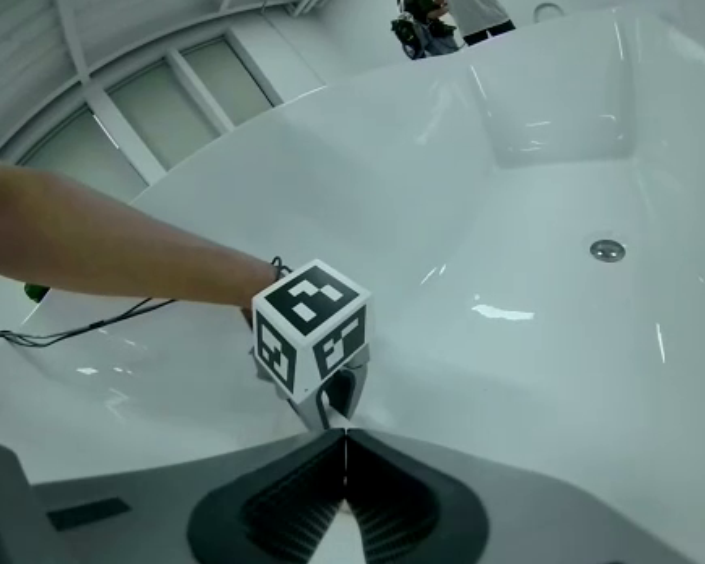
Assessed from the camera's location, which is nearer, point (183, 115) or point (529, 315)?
point (529, 315)

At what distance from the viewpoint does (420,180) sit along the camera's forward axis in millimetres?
542

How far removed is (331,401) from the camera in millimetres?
290

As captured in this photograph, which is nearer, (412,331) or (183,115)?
(412,331)

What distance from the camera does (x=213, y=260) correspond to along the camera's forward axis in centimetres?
21.8

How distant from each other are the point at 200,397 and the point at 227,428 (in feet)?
0.21

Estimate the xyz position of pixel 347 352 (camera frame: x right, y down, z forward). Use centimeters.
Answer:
(-0.4, 5.7, 19.2)

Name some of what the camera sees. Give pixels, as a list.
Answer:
- round drain (606, 252)

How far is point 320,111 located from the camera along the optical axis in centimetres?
41.5

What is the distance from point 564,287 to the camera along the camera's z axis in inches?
13.40

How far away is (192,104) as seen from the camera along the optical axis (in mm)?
2216

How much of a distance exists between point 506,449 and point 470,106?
3.140ft

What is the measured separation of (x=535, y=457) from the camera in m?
0.20

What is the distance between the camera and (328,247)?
0.41 meters

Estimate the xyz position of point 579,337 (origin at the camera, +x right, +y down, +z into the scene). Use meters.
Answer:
(0.325, 0.072, 0.271)

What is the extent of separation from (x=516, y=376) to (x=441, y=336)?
142 millimetres

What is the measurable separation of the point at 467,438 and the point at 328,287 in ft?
0.87
